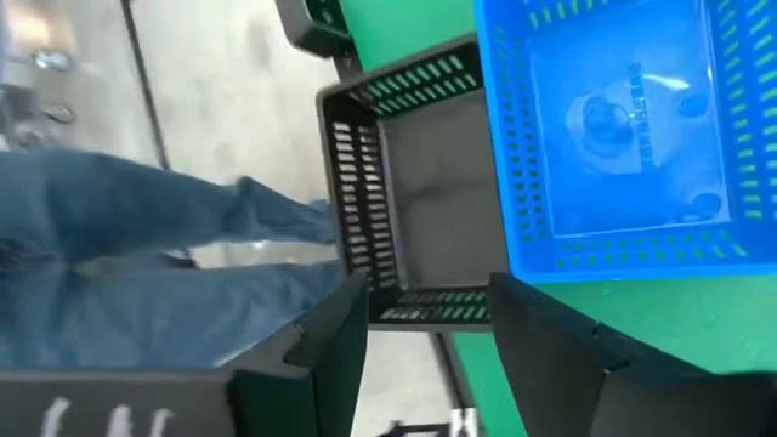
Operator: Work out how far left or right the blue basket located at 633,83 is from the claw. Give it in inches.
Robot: 4.9 inches to the right
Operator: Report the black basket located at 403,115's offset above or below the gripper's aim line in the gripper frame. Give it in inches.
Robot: 1.0 inches up
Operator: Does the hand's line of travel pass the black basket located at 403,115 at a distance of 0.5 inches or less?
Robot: no
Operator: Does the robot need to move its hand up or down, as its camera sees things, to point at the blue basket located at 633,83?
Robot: up
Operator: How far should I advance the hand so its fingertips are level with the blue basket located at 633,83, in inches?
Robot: 5.3 inches
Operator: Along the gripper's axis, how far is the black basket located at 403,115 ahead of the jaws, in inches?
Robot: 8.2 inches
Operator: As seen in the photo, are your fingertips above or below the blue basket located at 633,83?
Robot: below
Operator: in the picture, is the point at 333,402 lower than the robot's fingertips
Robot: yes
